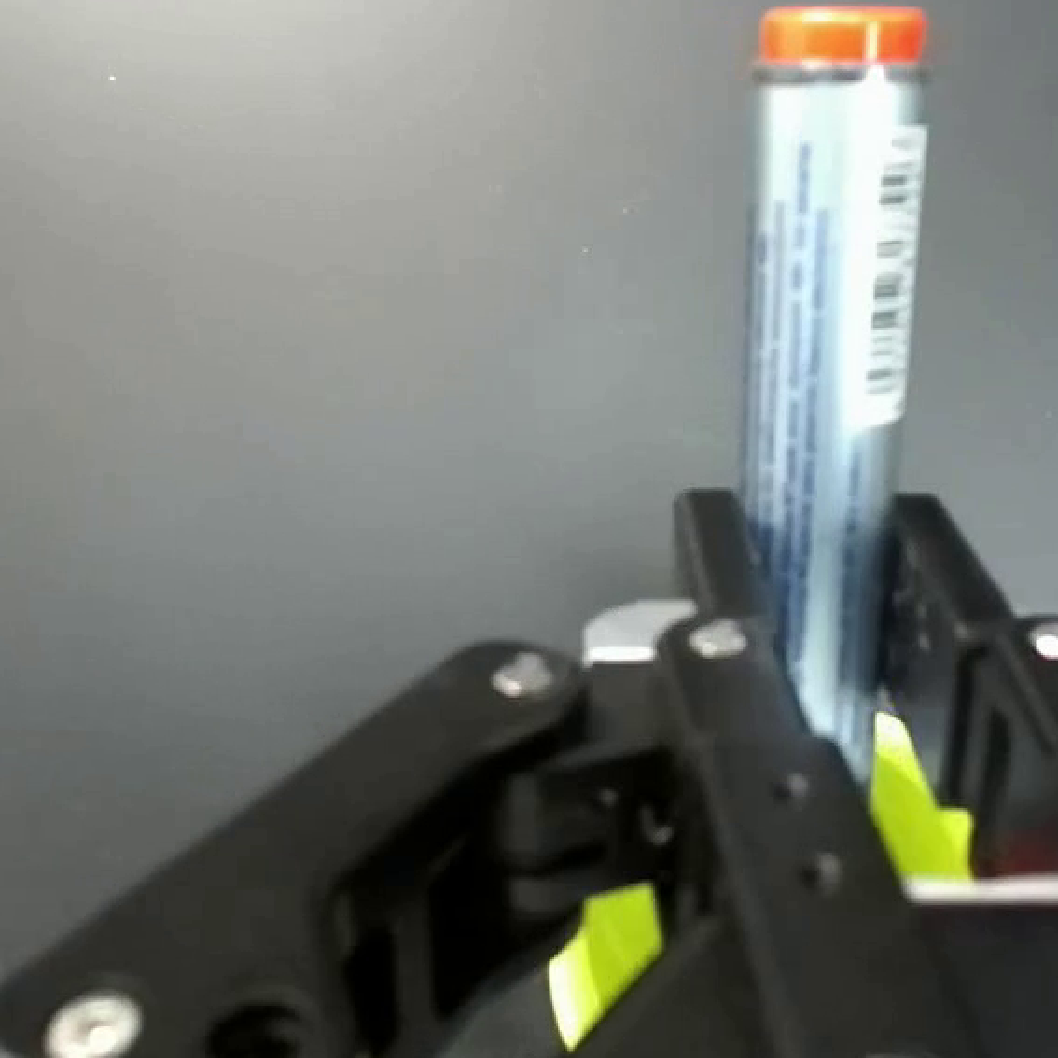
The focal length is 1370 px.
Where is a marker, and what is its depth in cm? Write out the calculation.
Pixel: (840, 159)
Opposite edges: (746, 386), (903, 392)
Span in the image = √((903 - 746)² + (392 - 386)²) = 157 px
Physical span ≈ 1.8 cm
Distance = focal length × physical span / span in the image = 1370 × 1.8 / 157 = 15.7 cm
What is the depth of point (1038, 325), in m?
0.35
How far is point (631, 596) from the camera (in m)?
0.34
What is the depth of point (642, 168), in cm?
35.9
